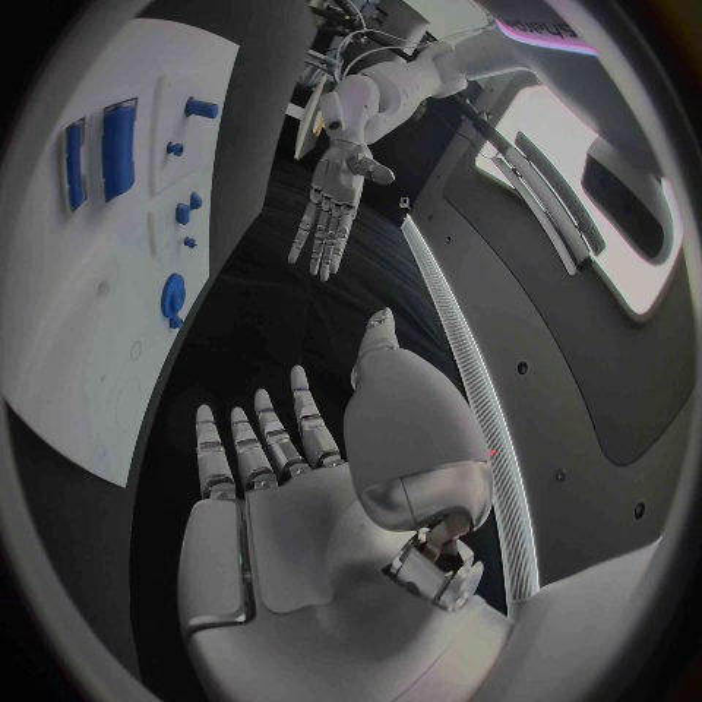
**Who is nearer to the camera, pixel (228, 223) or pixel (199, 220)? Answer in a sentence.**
Of pixel (228, 223) and pixel (199, 220), the camera is closer to pixel (199, 220).

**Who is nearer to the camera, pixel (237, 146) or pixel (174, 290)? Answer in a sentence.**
Of pixel (237, 146) and pixel (174, 290), the camera is closer to pixel (174, 290).

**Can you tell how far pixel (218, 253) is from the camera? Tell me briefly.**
Pixel (218, 253) is at a depth of 39.6 cm.

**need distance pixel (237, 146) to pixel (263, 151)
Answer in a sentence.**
A string stretched from pixel (237, 146) to pixel (263, 151) would measure 20.2 cm.

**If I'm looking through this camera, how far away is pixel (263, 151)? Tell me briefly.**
Pixel (263, 151) lies at roughly 42.6 cm from the camera.

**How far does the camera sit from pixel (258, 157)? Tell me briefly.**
The scene depth at pixel (258, 157) is 40.5 cm.

